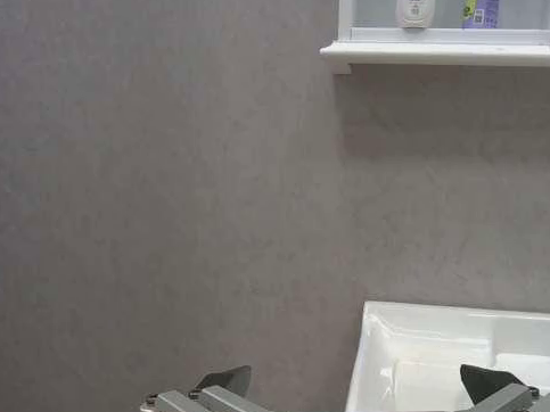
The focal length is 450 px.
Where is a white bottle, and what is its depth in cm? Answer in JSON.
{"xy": [408, 8], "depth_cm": 56.8}
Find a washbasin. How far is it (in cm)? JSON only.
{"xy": [413, 345], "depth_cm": 70.7}
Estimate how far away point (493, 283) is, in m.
0.736
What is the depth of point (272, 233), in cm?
76.2
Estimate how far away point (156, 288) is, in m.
0.814
